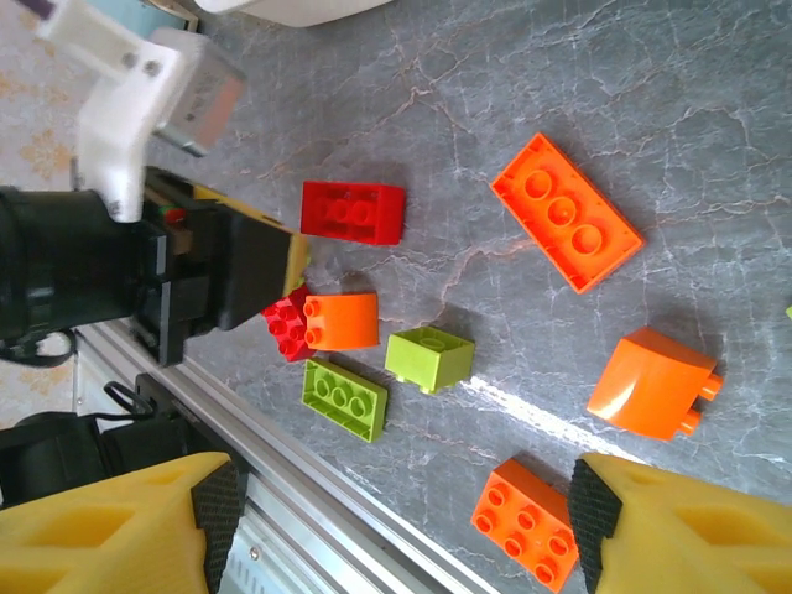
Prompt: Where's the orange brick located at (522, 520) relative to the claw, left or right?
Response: In the photo, the orange brick located at (522, 520) is found to the right of the gripper.

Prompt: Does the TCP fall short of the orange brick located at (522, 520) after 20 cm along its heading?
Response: no

